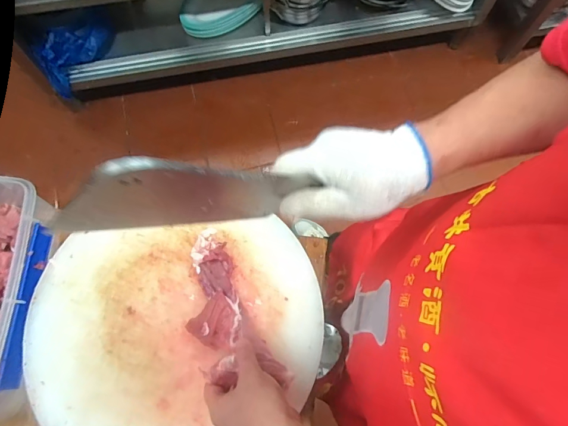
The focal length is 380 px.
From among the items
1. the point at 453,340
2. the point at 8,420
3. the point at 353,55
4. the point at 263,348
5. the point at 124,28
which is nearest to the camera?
the point at 453,340

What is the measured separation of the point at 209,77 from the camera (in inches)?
64.52

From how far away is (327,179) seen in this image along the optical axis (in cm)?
32.4

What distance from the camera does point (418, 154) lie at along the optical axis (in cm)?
33.5

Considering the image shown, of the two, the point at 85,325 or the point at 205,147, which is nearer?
the point at 85,325

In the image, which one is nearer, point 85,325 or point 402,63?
point 85,325

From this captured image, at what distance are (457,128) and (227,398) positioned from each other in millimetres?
374

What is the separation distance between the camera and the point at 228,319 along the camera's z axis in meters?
0.504

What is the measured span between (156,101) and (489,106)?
1555 mm

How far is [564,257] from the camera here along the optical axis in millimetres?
197

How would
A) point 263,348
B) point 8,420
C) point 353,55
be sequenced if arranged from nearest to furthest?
1. point 263,348
2. point 8,420
3. point 353,55

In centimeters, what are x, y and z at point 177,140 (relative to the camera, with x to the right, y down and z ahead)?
(-46.1, -31.4, 164.9)

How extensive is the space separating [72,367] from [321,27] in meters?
1.442

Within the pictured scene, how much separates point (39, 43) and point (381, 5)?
1299 millimetres

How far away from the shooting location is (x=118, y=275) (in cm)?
55.7

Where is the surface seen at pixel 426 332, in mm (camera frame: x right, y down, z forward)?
(107, 90, 284)

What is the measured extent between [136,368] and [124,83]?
1377 millimetres

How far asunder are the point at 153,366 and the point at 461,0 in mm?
1598

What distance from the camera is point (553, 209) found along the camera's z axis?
0.220 meters

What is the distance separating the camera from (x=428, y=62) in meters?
1.638

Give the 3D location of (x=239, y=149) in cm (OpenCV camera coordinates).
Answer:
(-19.5, -27.8, 165.1)

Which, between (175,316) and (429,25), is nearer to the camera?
(175,316)

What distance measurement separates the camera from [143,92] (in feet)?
5.445
